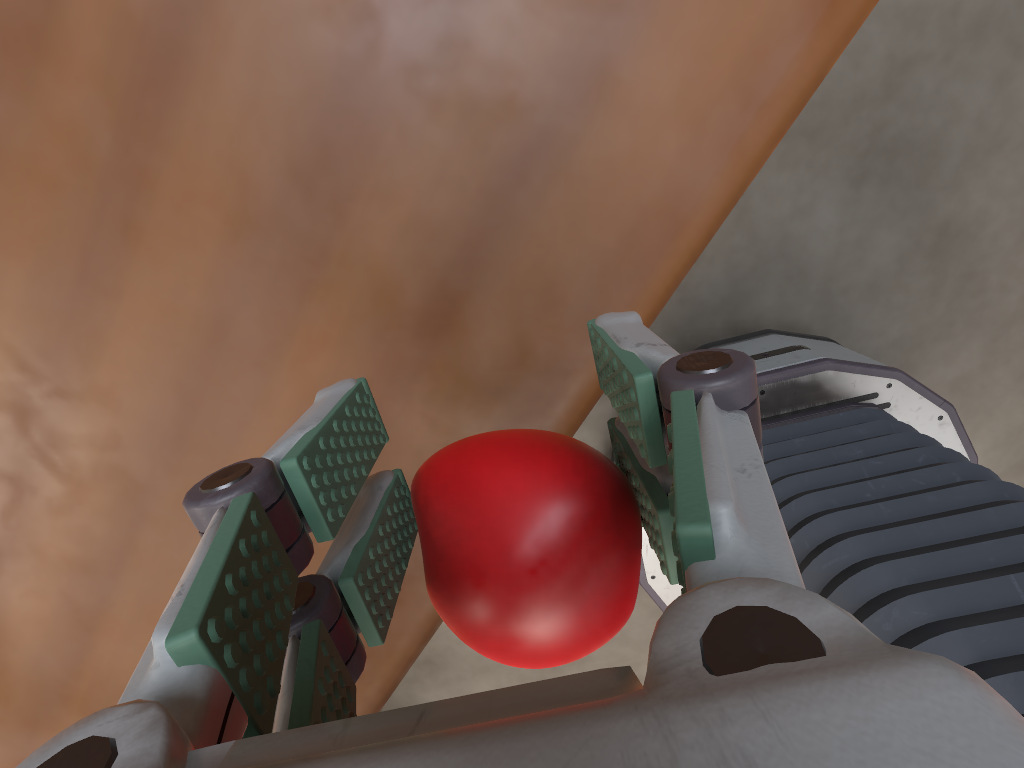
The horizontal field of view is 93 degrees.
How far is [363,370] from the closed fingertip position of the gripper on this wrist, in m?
0.086

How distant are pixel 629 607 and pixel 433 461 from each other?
0.061 meters

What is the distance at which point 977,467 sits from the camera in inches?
23.09

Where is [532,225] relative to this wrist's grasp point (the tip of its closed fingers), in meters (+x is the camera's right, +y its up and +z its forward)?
(0.011, 0.074, 0.044)

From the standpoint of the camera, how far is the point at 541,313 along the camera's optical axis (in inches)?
7.21

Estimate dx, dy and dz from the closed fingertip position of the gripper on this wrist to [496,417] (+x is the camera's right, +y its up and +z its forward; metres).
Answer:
(-0.002, 0.005, 0.070)

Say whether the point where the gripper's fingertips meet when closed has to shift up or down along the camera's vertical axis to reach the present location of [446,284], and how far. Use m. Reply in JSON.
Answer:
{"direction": "up", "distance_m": 0.055}

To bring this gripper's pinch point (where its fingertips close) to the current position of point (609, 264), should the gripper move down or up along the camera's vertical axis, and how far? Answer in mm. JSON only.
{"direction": "up", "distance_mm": 62}

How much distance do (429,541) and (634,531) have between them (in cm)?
5.0

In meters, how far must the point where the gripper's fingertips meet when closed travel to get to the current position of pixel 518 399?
0.069

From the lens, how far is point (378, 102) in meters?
0.158

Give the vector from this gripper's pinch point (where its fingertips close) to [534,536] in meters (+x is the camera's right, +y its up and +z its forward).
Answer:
(0.009, -0.015, -0.020)

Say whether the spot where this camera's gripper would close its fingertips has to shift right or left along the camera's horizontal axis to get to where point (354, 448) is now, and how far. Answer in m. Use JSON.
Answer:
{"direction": "left", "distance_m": 0.035}

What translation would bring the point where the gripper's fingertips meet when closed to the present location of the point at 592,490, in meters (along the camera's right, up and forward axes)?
(0.022, -0.006, -0.016)

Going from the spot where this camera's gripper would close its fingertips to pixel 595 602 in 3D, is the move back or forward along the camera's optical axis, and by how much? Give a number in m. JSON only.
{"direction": "back", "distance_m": 0.019}

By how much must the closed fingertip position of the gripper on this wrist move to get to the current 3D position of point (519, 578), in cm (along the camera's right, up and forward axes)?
(0.5, -2.4, -2.1)

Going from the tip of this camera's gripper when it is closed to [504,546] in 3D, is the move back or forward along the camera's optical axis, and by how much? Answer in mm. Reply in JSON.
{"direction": "back", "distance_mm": 19}

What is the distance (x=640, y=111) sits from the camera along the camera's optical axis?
0.525ft

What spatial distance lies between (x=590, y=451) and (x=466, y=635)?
0.053 metres

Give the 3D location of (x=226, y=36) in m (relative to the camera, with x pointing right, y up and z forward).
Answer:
(-0.088, 0.108, 0.151)
